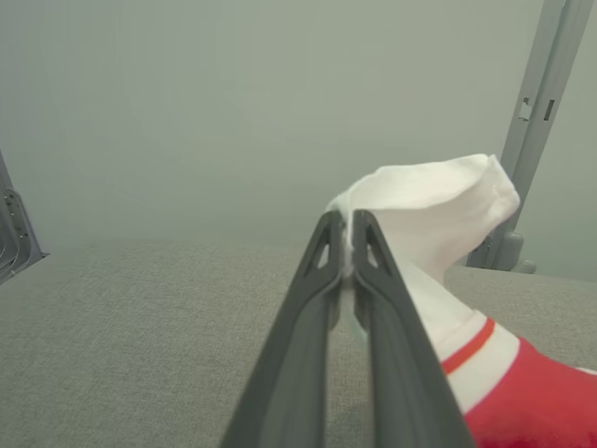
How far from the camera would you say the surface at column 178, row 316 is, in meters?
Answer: 0.305
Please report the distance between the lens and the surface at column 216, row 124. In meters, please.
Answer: 0.545
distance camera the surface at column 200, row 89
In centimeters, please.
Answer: 52.3
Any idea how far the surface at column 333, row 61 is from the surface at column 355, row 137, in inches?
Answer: 4.3
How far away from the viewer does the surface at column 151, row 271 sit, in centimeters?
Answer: 35.4
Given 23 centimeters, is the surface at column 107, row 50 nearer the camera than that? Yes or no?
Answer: No.
